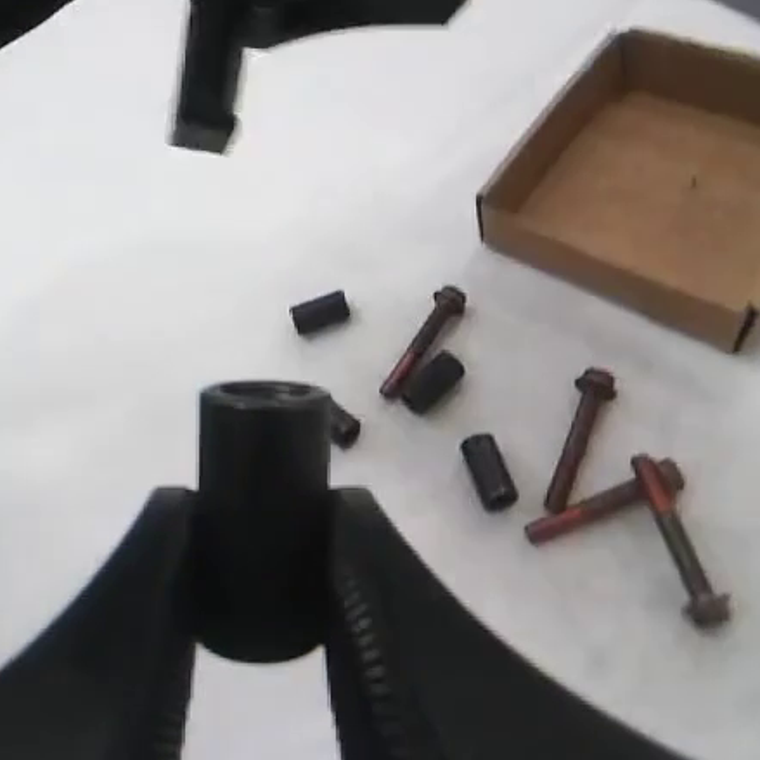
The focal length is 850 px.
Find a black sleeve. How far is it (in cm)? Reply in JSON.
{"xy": [262, 457], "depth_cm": 10.6}
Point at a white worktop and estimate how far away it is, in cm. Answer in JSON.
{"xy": [56, 283], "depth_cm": 58.8}
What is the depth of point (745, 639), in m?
0.362
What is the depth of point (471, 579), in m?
0.404
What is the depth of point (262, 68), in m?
0.665
